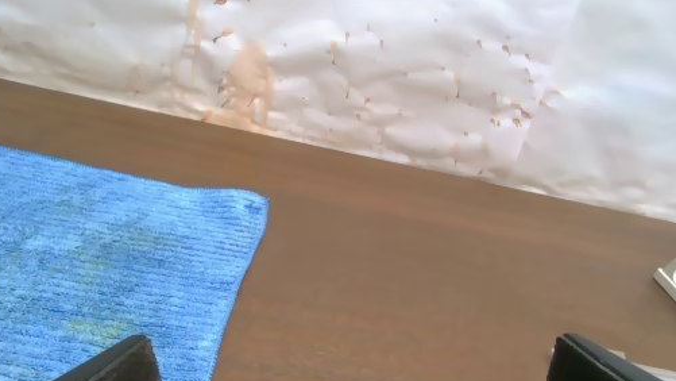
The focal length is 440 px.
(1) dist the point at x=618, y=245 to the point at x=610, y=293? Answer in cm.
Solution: The estimated distance from the point at x=610, y=293 to the point at x=618, y=245 is 13.0 cm.
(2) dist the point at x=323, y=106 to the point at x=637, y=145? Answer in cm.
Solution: The estimated distance from the point at x=637, y=145 to the point at x=323, y=106 is 45.0 cm.
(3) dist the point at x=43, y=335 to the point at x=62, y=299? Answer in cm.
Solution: The estimated distance from the point at x=62, y=299 to the point at x=43, y=335 is 3.2 cm.
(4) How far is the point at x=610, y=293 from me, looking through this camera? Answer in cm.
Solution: The point at x=610, y=293 appears at a camera distance of 45.1 cm.
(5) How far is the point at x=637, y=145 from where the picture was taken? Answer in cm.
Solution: Measured from the camera, the point at x=637, y=145 is 61.6 cm away.
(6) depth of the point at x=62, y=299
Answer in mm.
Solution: The distance from the camera to the point at x=62, y=299 is 297 mm.
